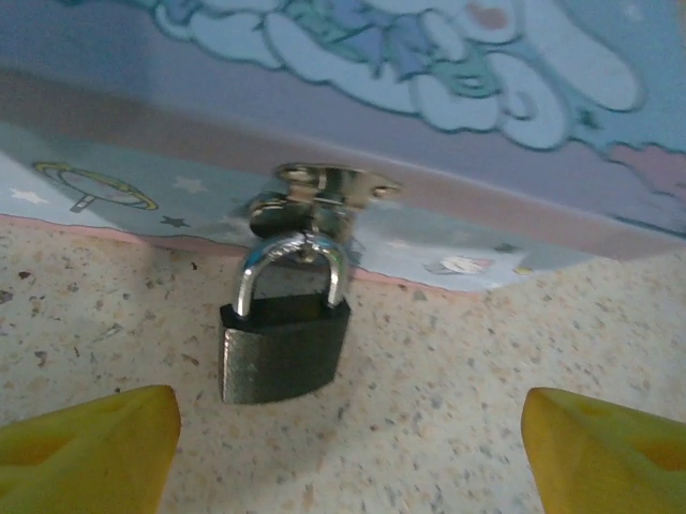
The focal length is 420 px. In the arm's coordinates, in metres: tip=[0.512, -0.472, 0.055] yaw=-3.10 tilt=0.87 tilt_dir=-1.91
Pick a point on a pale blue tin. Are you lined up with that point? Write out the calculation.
Pale blue tin: at (450, 74)
Where the gripper would land if lowered vertically: (304, 405)
Offset right in the image ≈ -0.001 m
Offset up in the image ≈ 0.056 m
Image right, in the arm's axes = (cos(yaw), sin(yaw)) = (cos(-3.10), sin(-3.10)) = (-0.999, -0.042)
Image up, in the arm's axes = (-sin(yaw), cos(yaw)) = (0.042, -0.999)
Move = offset right × image right + offset up × image up = -0.001 × (-0.999, -0.042) + 0.056 × (0.042, -0.999) = (0.003, -0.056) m
Goal = tip + move = (0.512, -0.472) + (0.003, -0.056) = (0.515, -0.528) m
Length of the move = √(0.003² + (-0.056)²) = 0.056 m
Lined up (within 0.02 m)? 0.056 ≥ 0.02, so no
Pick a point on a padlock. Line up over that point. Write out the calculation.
Padlock: at (284, 343)
Where the gripper would land if lowered vertically: (304, 405)
Offset right in the image ≈ -0.013 m
Offset up in the image ≈ 0.016 m
Image right, in the arm's axes = (cos(yaw), sin(yaw)) = (cos(-3.10), sin(-3.10)) = (-0.999, -0.042)
Image up, in the arm's axes = (-sin(yaw), cos(yaw)) = (0.042, -0.999)
Move = offset right × image right + offset up × image up = -0.013 × (-0.999, -0.042) + 0.016 × (0.042, -0.999) = (0.014, -0.015) m
Goal = tip + move = (0.512, -0.472) + (0.014, -0.015) = (0.526, -0.487) m
Length of the move = √(0.014² + (-0.015)²) = 0.021 m
Already lined up (within 0.02 m)? 0.021 ≥ 0.02, so no
